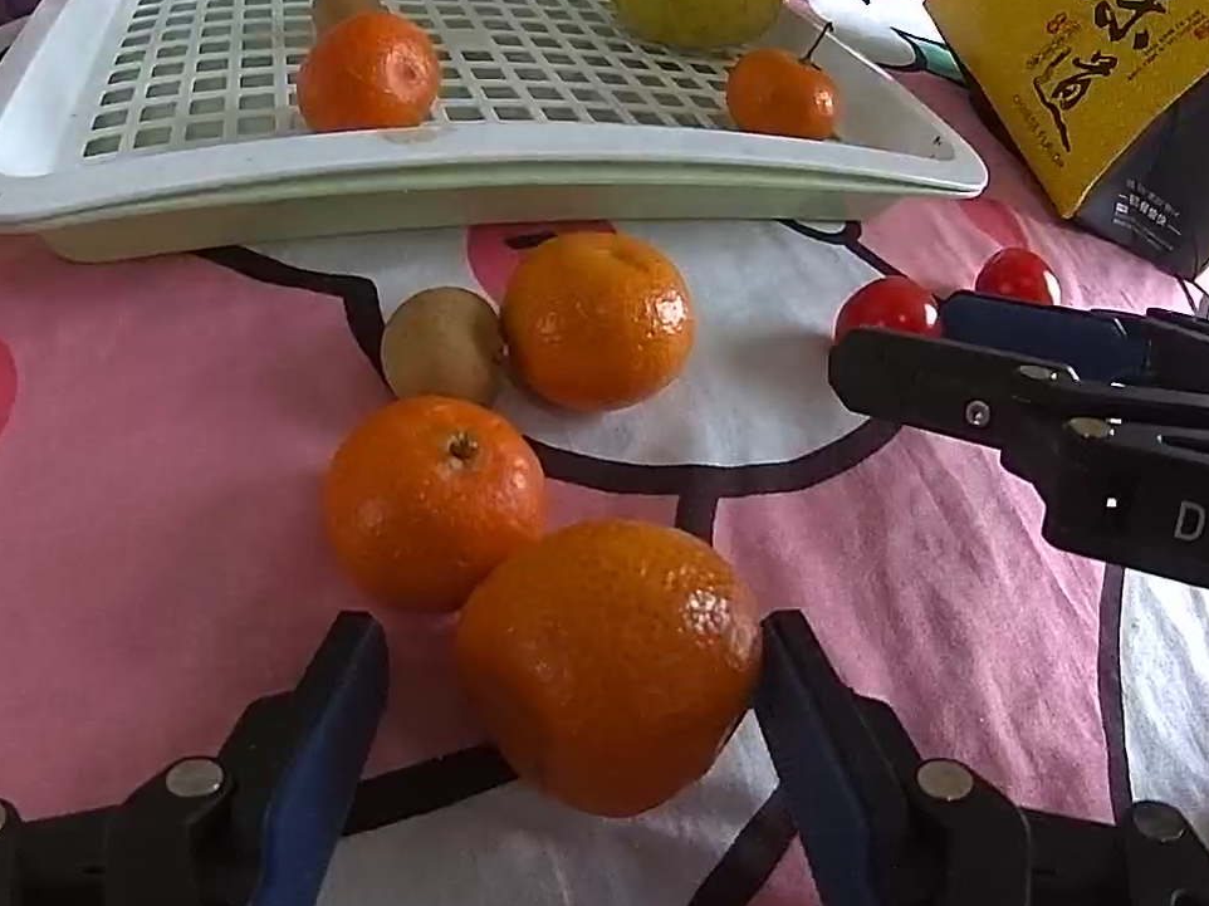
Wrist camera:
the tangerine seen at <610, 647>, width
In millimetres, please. about 41mm
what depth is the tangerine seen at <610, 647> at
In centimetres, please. about 9.2cm
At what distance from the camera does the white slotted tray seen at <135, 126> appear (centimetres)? about 18.8cm
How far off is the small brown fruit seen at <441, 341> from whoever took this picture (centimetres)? about 14.6cm
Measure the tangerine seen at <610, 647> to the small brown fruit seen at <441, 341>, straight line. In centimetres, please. about 7.6cm
